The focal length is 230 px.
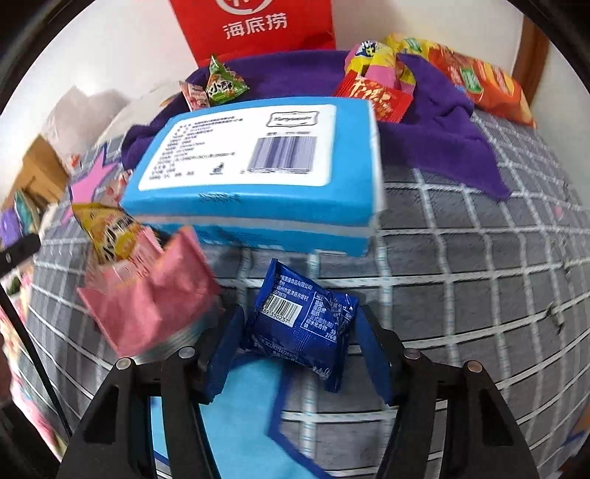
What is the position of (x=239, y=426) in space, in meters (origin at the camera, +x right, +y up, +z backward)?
(-0.035, -0.102, -0.099)

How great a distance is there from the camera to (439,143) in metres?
0.13

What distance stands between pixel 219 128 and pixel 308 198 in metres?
0.08

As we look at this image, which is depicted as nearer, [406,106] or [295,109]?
[295,109]

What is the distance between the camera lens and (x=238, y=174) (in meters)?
0.10

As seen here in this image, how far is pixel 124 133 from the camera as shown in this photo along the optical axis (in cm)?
26.2

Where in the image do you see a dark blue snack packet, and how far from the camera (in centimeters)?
(302, 324), 10.6 centimeters

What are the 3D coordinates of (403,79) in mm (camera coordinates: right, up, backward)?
(123, 204, -190)

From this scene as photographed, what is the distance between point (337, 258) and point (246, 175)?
0.07m

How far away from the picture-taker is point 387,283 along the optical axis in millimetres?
126

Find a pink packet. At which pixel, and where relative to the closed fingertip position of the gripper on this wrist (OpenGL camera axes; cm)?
(151, 295), offset (-7.7, 1.4, 3.2)

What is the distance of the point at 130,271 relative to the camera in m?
0.12

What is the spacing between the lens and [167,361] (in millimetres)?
66

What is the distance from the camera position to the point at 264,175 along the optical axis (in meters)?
0.10

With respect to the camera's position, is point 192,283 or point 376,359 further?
point 192,283

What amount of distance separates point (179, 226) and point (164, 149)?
2.13 inches

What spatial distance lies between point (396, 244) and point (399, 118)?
0.395 feet

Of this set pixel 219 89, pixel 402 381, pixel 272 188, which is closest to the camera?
pixel 402 381

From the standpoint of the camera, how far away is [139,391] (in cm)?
5.5
